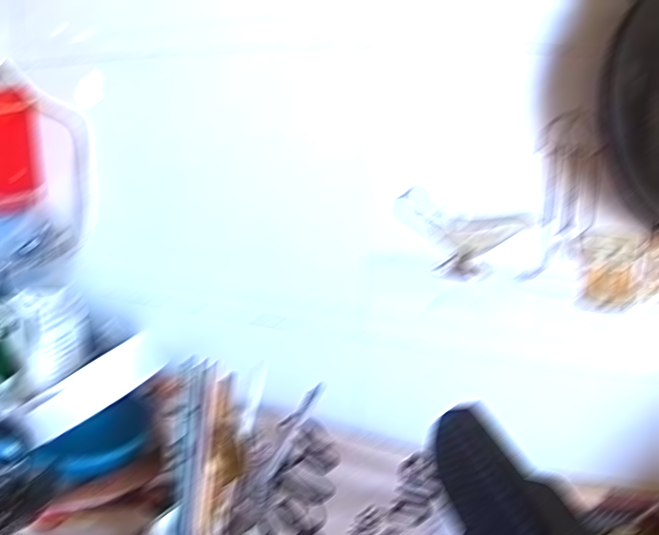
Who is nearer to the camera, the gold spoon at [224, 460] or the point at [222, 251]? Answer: gold spoon at [224, 460]
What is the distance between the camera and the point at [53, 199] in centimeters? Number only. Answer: 73.5
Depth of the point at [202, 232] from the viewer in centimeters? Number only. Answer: 68.0
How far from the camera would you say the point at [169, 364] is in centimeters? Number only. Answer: 75.8
